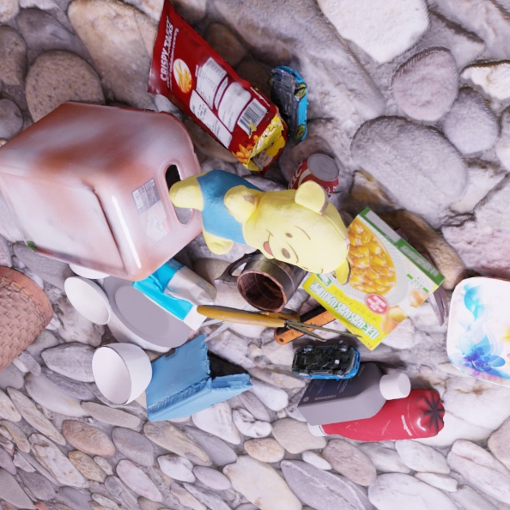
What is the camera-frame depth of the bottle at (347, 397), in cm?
119.6
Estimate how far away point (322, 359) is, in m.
1.184
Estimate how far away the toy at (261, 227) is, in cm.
95.7
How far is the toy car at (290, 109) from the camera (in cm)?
92.5
